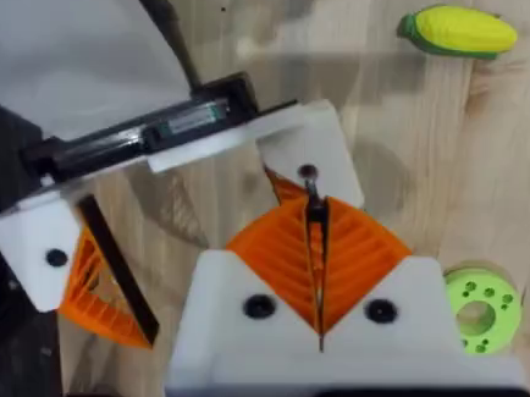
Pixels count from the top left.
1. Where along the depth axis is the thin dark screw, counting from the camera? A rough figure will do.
215mm
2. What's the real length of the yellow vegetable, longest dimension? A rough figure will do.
89mm
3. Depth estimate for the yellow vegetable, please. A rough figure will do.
336mm
